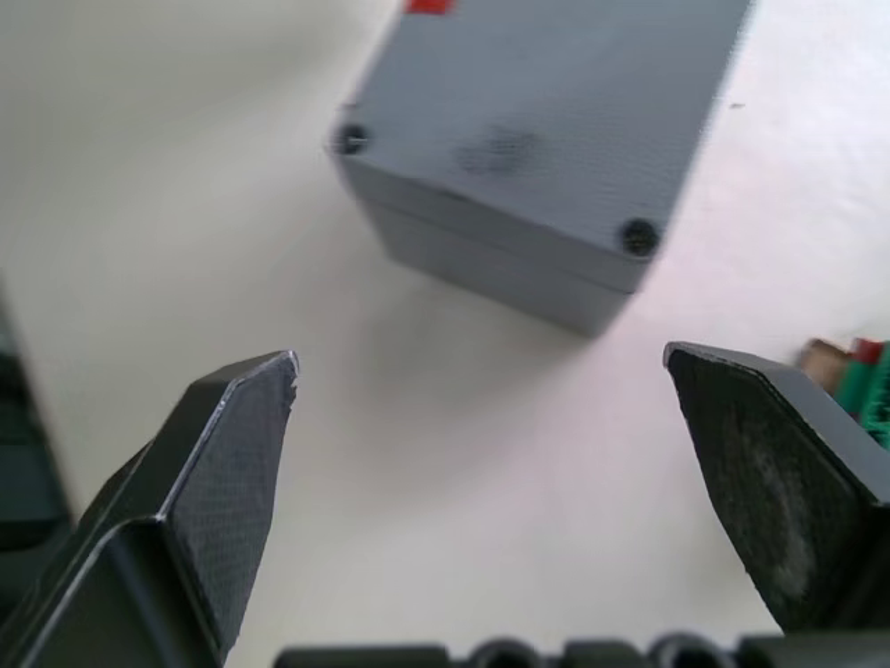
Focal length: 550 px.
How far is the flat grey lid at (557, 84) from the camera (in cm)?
11.5
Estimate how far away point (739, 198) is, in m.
0.156
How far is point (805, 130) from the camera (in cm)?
15.9
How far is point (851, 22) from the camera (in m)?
0.165
